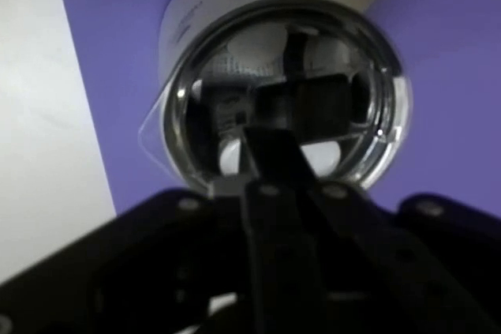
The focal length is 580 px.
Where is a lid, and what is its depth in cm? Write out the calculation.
Pixel: (290, 68)
Endpoints: (159, 96), (409, 90)
Size in pixels = sqrt((409 - 159)^2 + (96 - 90)^2) = 250 px
Physical size ≈ 8.3 cm
Distance = focal length * physical size / size in pixels = 580 * 8.3 / 250 = 19.3 cm
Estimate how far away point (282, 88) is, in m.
0.199
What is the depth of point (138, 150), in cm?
31.0
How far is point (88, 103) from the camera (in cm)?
29.9
